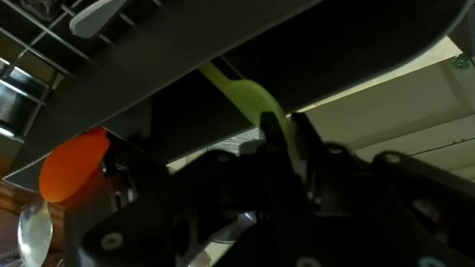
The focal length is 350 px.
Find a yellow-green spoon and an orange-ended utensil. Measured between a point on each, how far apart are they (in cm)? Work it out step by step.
Yellow-green spoon: pixel (249, 96), depth ≈ 17.4 cm
Orange-ended utensil: pixel (72, 162), depth ≈ 18.4 cm
Gap in the image plane ≈ 10.0 cm
Depth gap = 18.4 − 17.4 = 1.0 cm
Straight-line distance = √(gap in the image plane² + depth gap²) = √(10.0² + 1.0²) = 10.0 cm
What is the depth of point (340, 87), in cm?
16.1
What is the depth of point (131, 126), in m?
0.234
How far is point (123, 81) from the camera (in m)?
0.213
